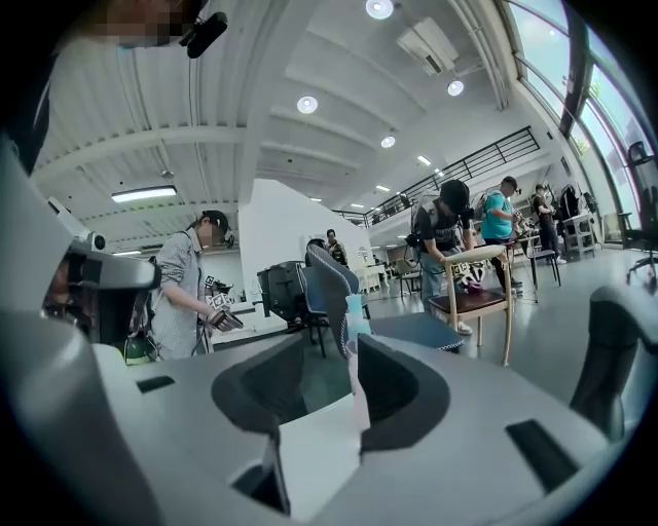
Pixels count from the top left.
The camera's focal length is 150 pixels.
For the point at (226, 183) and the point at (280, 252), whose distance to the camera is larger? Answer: Of the point at (226, 183) and the point at (280, 252), the camera is farther from the point at (280, 252).
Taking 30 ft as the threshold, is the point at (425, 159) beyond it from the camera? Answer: Nope
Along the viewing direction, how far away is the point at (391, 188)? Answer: Along the camera's viewing axis, the point at (391, 188) is 21 ft out.
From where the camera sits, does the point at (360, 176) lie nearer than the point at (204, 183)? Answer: Nope
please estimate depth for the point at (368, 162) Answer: The point at (368, 162) lies at roughly 20 ft from the camera.
